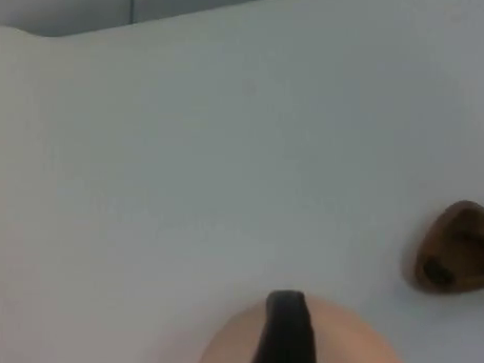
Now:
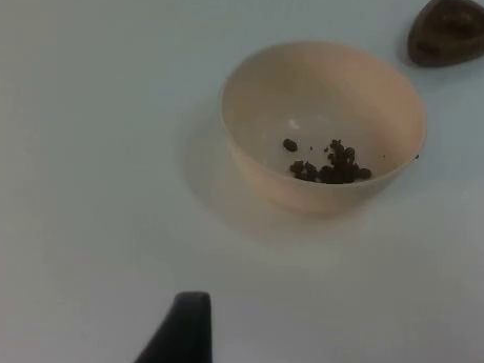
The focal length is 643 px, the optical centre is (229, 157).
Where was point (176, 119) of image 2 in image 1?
[143, 344]
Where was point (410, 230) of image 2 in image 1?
out of view
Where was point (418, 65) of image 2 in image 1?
[424, 290]
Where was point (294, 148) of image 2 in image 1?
out of view
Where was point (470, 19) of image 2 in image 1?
out of view
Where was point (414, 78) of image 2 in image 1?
[415, 311]
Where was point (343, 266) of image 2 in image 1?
out of view
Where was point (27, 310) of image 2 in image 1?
out of view
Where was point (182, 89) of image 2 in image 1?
[156, 299]
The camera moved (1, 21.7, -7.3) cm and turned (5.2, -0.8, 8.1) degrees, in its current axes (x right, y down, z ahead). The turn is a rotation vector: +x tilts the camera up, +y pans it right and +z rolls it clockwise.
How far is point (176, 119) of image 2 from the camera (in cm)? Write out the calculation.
In image 1: (143, 344)
Lens distortion: small
Corrected for the turn = (143, 344) rotated by (-5.2, 0.8, -8.1) degrees = (182, 419)
Parallax in y = 419 - 119 = 300 px
Pixels from centre = 419 - 157 = 262 px
Depth = (focal length * move down - pixels from centre * move ahead) / parallax = (643 * 21.7 - 262 * (-7.3)) / 300 = (13953.1 - (-1912.6)) / 300 = 15865.7 / 300 = 52.9 cm
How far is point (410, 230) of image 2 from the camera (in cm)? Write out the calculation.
In image 1: out of view, so can't triangulate
Depth: about 47.0 cm
